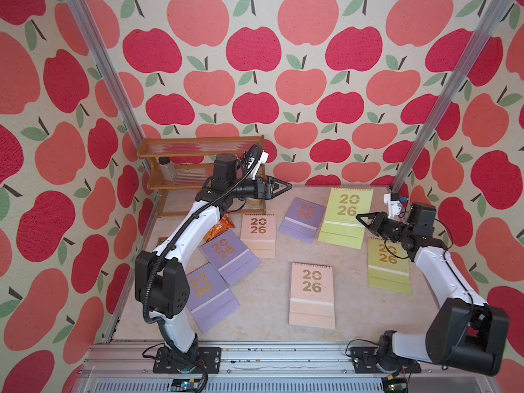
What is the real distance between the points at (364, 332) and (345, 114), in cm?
81.6
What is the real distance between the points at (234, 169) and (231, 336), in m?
0.546
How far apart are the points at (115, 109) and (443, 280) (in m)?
1.138
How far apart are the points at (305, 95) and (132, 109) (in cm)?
67.3
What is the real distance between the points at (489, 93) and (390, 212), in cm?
46.7
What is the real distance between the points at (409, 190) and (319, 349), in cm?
83.7
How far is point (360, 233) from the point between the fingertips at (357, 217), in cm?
6.0
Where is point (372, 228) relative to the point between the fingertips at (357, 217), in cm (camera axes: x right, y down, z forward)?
1.0, 3.0, -9.1
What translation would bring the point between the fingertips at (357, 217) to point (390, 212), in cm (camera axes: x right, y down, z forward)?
7.2, -1.8, -8.1
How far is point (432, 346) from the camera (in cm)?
46.2
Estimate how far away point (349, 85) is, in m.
0.905
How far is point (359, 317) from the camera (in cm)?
84.0
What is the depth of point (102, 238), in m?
0.833
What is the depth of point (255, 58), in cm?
84.1
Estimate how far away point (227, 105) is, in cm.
96.1
